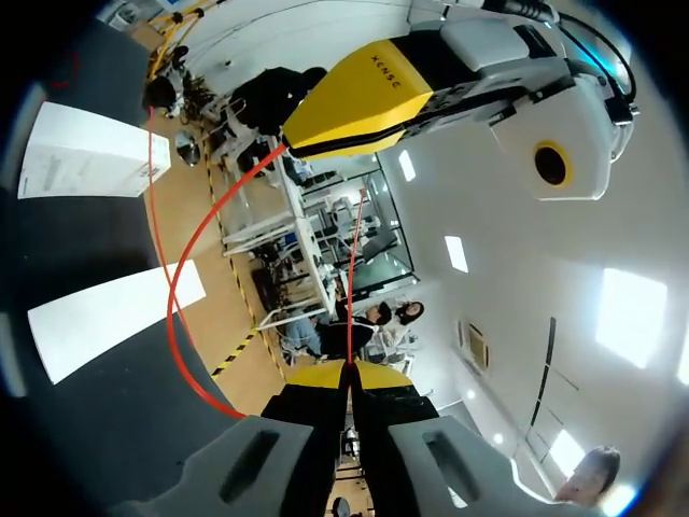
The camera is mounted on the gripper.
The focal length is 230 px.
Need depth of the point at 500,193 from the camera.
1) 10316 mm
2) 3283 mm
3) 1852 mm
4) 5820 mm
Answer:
3) 1852 mm
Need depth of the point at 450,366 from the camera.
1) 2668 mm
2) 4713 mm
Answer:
2) 4713 mm
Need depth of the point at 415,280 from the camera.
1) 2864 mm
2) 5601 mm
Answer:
2) 5601 mm
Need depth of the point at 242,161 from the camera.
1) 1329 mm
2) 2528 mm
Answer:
2) 2528 mm
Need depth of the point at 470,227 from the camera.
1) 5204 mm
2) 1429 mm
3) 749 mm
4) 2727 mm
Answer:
4) 2727 mm
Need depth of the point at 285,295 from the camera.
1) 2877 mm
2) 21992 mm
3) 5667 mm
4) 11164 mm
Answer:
1) 2877 mm
